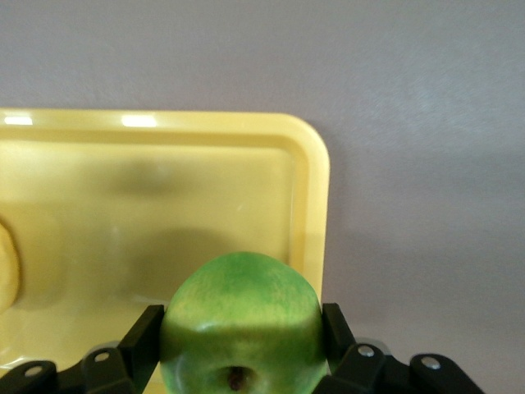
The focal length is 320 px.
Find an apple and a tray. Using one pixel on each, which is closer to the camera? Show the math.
Apple: pixel (242, 315), depth ≈ 12.7 cm
Tray: pixel (316, 168), depth ≈ 21.8 cm
Comparison: 12.7 < 21.8
Answer: apple
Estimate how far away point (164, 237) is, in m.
0.266
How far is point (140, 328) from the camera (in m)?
0.128
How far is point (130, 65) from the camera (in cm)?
24.6
